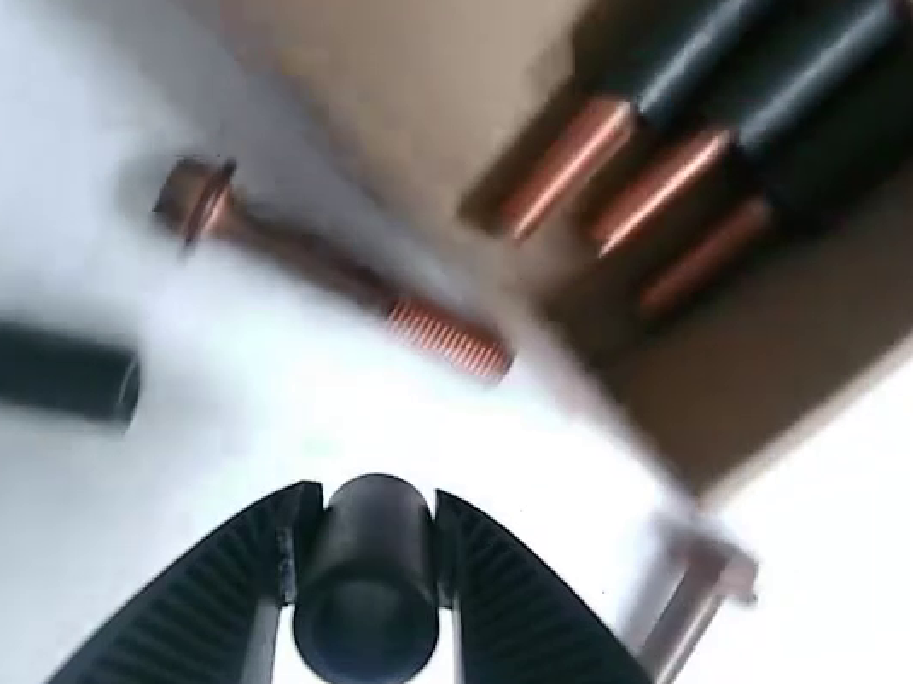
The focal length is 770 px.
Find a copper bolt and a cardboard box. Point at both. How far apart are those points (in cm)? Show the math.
Copper bolt: at (197, 207), depth ≈ 14.6 cm
Cardboard box: at (439, 91), depth ≈ 15.4 cm
Gap in the image plane ≈ 5.3 cm
Depth gap = 15.4 - 14.6 = 0.8 cm
Total distance = sqrt(gap in the image plane^2 + depth gap^2) = sqrt(5.3^2 + 0.8^2) = 5.4 cm
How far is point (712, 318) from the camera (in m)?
0.17
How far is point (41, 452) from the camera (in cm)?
16.6
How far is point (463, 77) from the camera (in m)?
0.15
